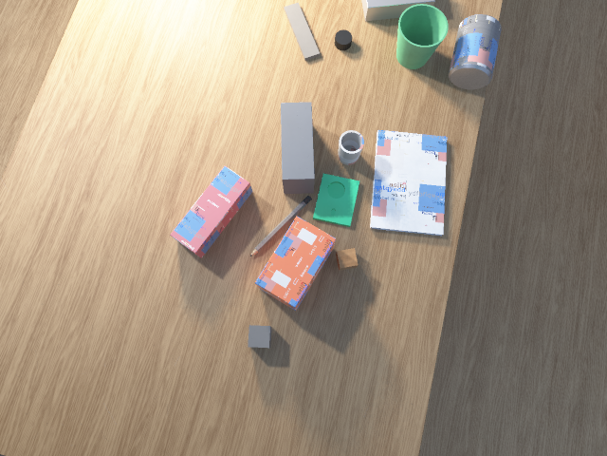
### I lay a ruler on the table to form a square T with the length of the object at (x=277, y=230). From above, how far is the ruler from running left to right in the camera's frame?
Approximately 44 deg.

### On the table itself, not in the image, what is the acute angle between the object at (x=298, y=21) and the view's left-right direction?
Approximately 70 deg.

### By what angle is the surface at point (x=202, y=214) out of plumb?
Approximately 90 deg.

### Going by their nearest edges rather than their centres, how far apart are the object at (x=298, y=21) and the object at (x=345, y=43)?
Approximately 3.5 centimeters.

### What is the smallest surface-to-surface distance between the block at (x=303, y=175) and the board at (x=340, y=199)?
Approximately 0.9 centimeters.

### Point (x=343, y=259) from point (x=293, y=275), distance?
Approximately 10.2 centimeters.

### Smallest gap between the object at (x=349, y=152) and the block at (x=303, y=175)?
Approximately 4.4 centimeters.

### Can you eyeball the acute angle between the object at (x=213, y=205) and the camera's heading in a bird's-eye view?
Approximately 35 deg.

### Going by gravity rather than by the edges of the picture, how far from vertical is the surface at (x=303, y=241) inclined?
Approximately 90 deg.

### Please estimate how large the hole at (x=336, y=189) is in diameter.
Approximately 3.1 centimeters.

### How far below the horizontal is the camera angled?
Approximately 76 deg.

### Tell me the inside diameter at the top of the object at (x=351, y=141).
Approximately 3.4 centimeters.

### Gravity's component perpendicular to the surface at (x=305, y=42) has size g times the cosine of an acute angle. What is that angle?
Approximately 1 deg.

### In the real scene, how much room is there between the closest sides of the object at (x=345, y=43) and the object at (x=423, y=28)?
Approximately 8.3 centimeters.

